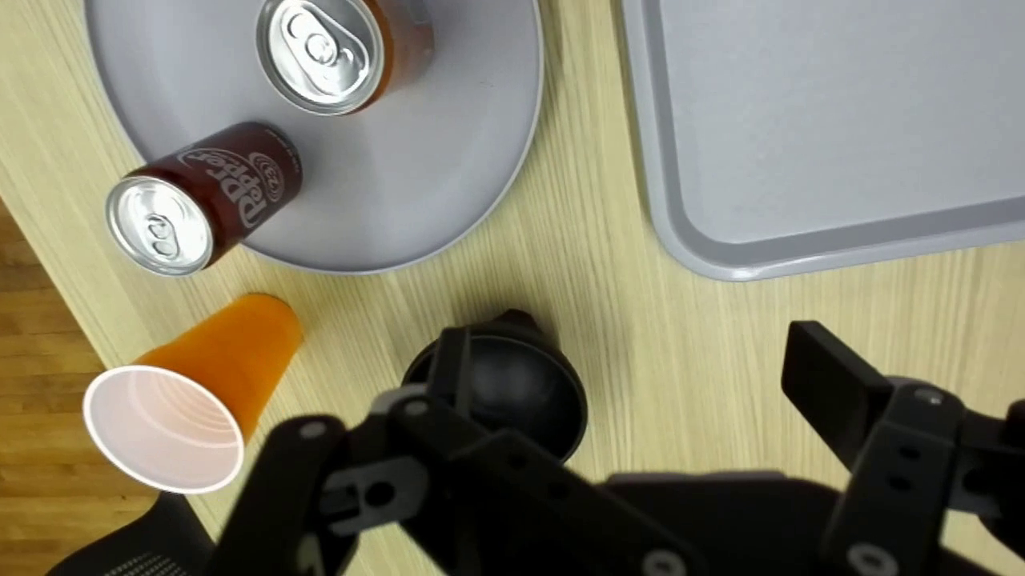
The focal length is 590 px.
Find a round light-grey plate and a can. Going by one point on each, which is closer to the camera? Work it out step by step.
Round light-grey plate: at (411, 162), depth ≈ 36.6 cm
Can: at (190, 202), depth ≈ 27.7 cm
Comparison: 27.7 < 36.6
Closer: can
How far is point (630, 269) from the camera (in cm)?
38.4
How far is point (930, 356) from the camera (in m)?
0.391
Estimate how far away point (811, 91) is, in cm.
32.6
